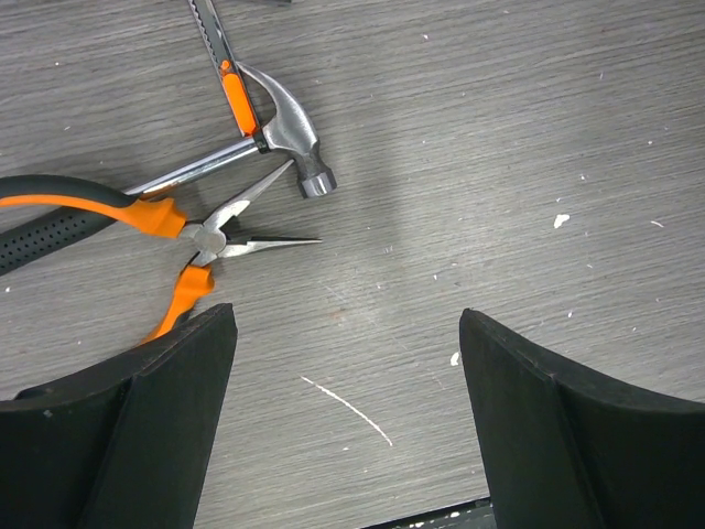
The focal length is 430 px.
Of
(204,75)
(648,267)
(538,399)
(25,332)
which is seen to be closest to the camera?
(538,399)

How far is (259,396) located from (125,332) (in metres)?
0.09

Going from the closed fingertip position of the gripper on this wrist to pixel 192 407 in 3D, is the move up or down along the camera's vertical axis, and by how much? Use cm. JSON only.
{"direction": "down", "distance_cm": 1.9}

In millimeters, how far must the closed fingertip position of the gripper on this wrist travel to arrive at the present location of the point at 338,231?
102

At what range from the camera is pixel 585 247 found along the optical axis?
265 mm

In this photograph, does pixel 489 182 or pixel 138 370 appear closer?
pixel 138 370

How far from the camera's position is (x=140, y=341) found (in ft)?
0.81

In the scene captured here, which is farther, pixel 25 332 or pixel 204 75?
pixel 25 332

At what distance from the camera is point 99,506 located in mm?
73

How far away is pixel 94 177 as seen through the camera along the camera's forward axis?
22.2 centimetres

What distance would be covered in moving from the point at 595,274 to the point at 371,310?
14.4cm

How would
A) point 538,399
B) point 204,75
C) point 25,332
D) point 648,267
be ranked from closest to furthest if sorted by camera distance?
point 538,399 → point 204,75 → point 25,332 → point 648,267

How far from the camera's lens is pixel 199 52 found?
21.2cm

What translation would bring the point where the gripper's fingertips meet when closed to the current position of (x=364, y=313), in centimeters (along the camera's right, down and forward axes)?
(0.9, 1.1, 11.0)

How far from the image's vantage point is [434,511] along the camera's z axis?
0.31 meters

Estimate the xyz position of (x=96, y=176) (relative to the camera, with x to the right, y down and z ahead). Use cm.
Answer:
(-13.3, -4.6, 22.2)

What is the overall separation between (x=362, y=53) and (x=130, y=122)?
4.87 inches

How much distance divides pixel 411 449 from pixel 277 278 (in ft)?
0.49

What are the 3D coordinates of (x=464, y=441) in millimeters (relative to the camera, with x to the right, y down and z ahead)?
(76, 119, 293)

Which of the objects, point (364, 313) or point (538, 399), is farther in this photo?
point (364, 313)

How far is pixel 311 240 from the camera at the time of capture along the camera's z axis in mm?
238

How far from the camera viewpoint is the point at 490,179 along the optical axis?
9.71 inches

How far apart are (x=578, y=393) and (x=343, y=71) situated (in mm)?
198

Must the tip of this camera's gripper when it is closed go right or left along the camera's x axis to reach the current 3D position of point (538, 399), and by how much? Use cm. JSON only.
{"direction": "right", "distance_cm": 4.0}

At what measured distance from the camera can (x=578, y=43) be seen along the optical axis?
23.3cm

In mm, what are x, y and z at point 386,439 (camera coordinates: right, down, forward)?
(22, 114, 285)

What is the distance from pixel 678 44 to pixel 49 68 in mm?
332
